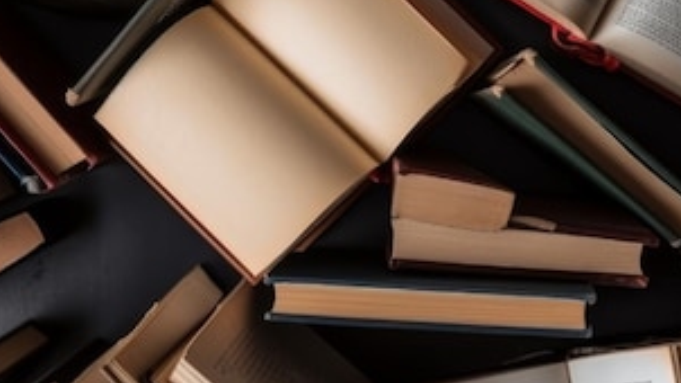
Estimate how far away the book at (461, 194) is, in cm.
109.2
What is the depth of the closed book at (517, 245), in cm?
114.9
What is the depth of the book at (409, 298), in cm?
113.0
